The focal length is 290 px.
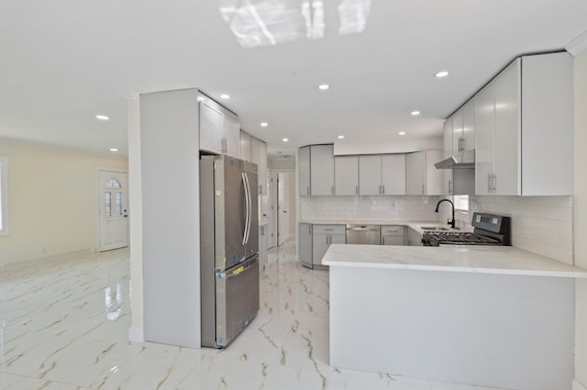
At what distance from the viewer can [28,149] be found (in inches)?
214

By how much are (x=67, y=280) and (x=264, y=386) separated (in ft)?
14.4

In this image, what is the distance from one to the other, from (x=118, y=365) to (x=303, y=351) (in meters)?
1.54

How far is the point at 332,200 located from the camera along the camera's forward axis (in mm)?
5907

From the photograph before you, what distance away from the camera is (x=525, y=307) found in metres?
2.06

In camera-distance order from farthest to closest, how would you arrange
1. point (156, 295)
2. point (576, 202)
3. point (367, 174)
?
point (367, 174) > point (156, 295) > point (576, 202)

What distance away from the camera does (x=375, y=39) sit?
184 cm

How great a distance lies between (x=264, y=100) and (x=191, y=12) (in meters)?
1.47

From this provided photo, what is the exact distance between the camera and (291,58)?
6.74 ft

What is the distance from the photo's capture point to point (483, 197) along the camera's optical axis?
11.3ft

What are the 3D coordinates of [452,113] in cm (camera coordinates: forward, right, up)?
(351, 188, 96)

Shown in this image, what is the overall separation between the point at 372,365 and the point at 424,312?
1.94ft

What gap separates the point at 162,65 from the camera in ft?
7.01

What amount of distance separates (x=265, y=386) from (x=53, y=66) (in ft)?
9.34

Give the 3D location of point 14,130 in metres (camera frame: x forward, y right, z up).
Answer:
(4.23, -4.16, 0.97)

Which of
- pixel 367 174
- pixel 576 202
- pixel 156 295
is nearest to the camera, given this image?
pixel 576 202

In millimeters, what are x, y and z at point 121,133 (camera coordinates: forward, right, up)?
(4471, -2696, 962)

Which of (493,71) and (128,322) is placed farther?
(128,322)

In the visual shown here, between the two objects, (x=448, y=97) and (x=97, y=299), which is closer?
(x=448, y=97)

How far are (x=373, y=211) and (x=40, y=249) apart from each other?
6.64 m

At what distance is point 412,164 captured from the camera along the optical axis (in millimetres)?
5097

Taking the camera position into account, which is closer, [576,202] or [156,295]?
[576,202]

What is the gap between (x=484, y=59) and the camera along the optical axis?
2148mm
